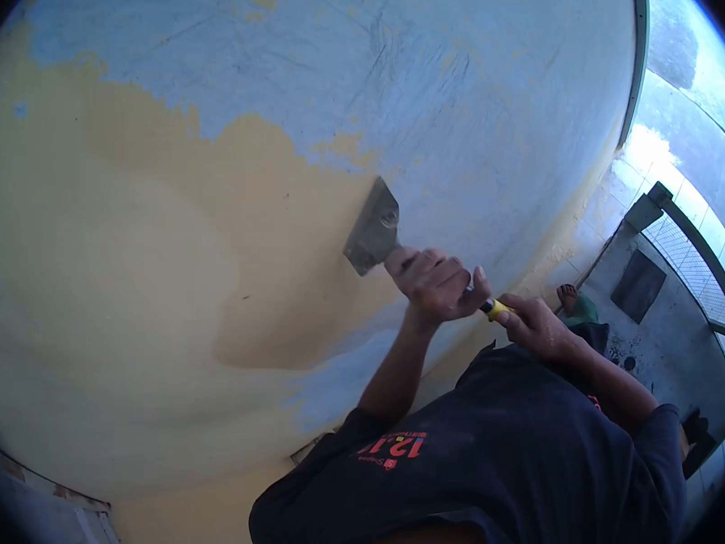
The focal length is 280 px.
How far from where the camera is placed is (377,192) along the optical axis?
27.3cm

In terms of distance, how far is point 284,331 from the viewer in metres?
0.385

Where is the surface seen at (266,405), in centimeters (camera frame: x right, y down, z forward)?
(-25.0, 35.2, 64.0)

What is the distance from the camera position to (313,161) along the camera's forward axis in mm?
210

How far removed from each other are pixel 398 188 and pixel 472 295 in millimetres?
141

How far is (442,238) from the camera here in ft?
1.450

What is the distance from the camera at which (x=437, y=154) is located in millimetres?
289

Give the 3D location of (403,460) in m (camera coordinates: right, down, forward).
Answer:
(0.041, 0.183, 0.223)

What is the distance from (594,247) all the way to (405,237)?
195.4 centimetres

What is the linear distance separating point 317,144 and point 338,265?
0.161 m

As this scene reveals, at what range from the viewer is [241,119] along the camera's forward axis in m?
0.149

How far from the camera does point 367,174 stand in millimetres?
254

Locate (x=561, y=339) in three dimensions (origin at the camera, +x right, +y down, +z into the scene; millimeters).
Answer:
(263, 90, 291)

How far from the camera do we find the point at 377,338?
2.067 ft

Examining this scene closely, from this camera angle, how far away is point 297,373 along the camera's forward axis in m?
0.568

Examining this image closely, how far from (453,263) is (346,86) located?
199 mm

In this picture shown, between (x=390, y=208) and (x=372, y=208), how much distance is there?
19 millimetres

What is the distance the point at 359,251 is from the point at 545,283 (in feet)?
6.477
